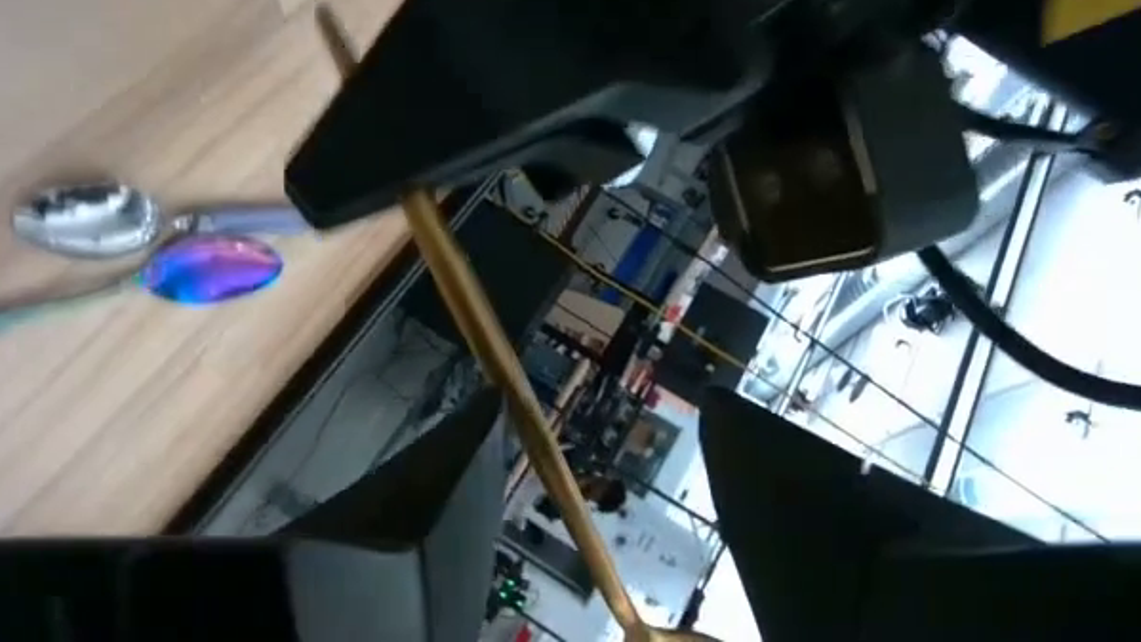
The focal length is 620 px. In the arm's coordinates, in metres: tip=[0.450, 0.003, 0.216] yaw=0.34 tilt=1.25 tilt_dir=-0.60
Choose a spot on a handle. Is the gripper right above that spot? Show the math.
Handle: pixel (492, 366)
Spot straight below the gripper: (490, 340)
Error right in the image ≈ -0.004 m
Error up in the image ≈ -0.002 m
Image right, in the arm's axes = (cos(yaw), sin(yaw)) = (cos(0.34), sin(0.34)) = (0.943, 0.333)
Image up, in the arm's axes = (-sin(yaw), cos(yaw)) = (-0.333, 0.943)
Move = error right × image right + error up × image up = -0.004 × (0.943, 0.333) + (-0.002) × (-0.333, 0.943) = (-0.003, -0.003) m
Goal = tip + move = (0.450, 0.003) + (-0.003, -0.003) = (0.447, 0.000) m
Distance to move = √((-0.003)² + (-0.003)²) = 0.004 m
Lined up (within 0.02 m)? 0.004 < 0.02, so yes
